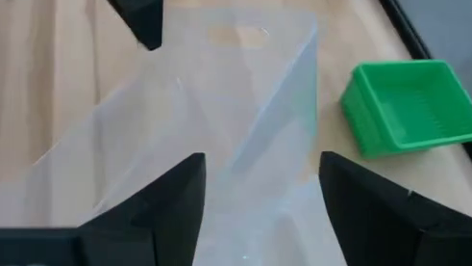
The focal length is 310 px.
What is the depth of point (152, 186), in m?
0.08
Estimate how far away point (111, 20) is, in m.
0.40
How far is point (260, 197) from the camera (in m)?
0.33
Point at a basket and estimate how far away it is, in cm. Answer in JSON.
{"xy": [410, 113], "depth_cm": 43.0}
